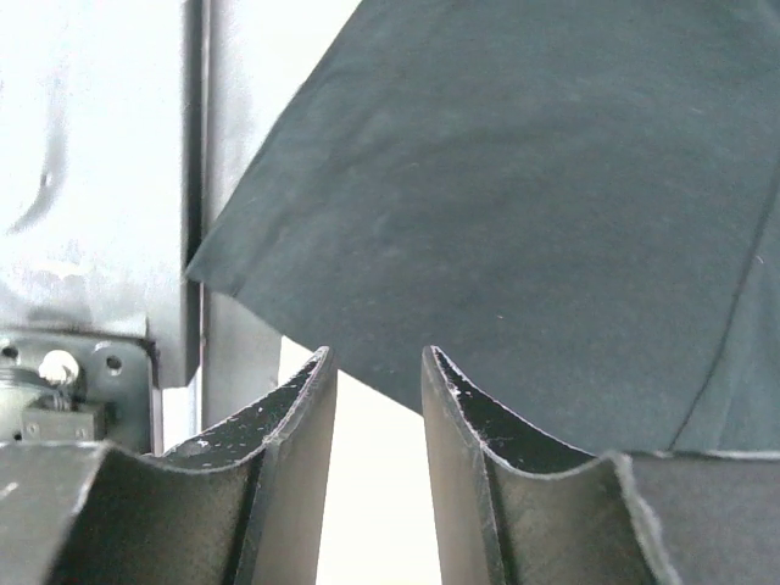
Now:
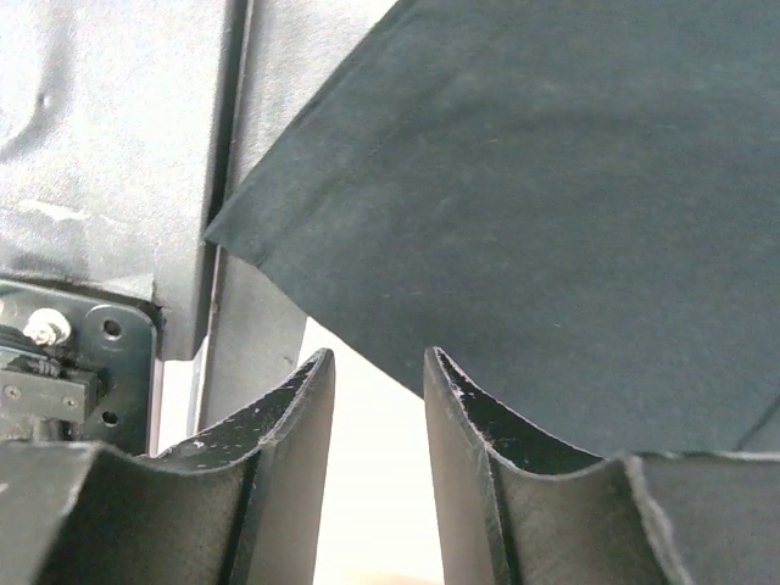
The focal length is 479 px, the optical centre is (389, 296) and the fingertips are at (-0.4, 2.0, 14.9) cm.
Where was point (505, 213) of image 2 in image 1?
[434, 224]
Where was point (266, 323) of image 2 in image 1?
[249, 350]
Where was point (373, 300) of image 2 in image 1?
[335, 313]
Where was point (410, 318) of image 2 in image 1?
[369, 326]
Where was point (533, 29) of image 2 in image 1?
[428, 72]
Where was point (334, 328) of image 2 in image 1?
[306, 343]
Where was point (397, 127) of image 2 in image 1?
[330, 164]
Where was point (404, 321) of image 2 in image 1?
[365, 329]
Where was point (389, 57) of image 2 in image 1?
[315, 110]
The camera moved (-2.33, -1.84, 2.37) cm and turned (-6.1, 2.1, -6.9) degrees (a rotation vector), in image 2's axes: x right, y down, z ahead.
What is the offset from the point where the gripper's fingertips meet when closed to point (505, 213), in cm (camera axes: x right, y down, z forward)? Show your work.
Match in image 1: (434, 224)
Lens distortion: small
With the camera's turn undone = (434, 224) rotated by (6.1, -2.1, 6.9) degrees = (429, 176)
Parallax in x = 429 - 505 = -76 px
Pixels from centre = 429 - 389 = 40 px
Depth = (focal length * move right - pixels from centre * move ahead) / parallax = (479 * (-2.33) - 40 * 2.37) / (-76) = (-1116.07 - 94.8) / (-76) = -1210.87 / (-76) = 15.9 cm
Right of the camera = (x - centre x) * depth / focal length = (505 - 389) * 15.9 / 479 = 3.9 cm
Down from the camera = (y - centre y) * depth / focal length = (213 - 296) * 15.9 / 479 = -2.8 cm
From the fingertips = (right, down, depth) - fingertips = (3.9, -2.8, 15.9) - (-0.4, 2.0, 14.9) = (4.3, -4.8, 1.0) cm
If I closed now, would that point be between the fingertips? no
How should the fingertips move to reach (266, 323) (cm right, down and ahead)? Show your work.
Match in image 1: (249, 350)
Lens distortion: small
With the camera's turn undone = (249, 350) rotated by (6.1, -2.1, 6.9) degrees = (228, 281)
Parallax in y = 281 - 323 = -42 px
Pixels from centre = 281 - 296 = -15 px
Depth = (focal length * move down - pixels from centre * move ahead) / parallax = (479 * (-1.84) - (-15) * 2.37) / (-42) = (-881.36 - (-35.55)) / (-42) = -845.81 / (-42) = 20.1 cm
Right of the camera = (x - centre x) * depth / focal length = (266 - 389) * 20.1 / 479 = -5.2 cm
Down from the camera = (y - centre y) * depth / focal length = (323 - 296) * 20.1 / 479 = 1.1 cm
From the fingertips = (right, down, depth) - fingertips = (-5.2, 1.1, 20.1) - (-0.4, 2.0, 14.9) = (-4.8, -0.9, 5.2) cm
If I closed now, would that point be between the fingertips? no
